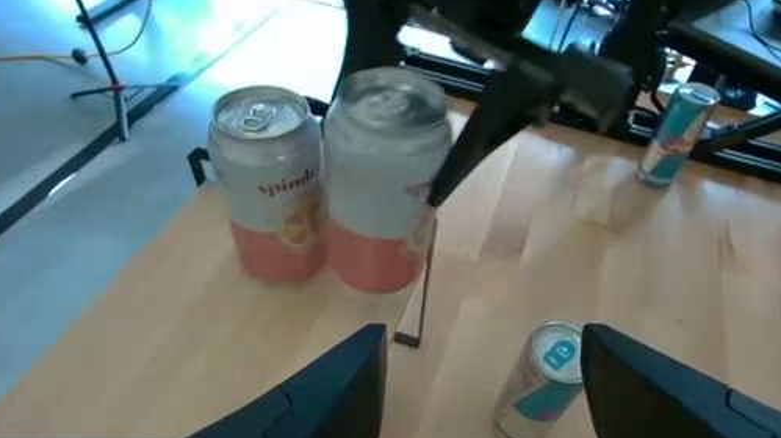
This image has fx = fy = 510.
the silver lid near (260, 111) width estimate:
2 in
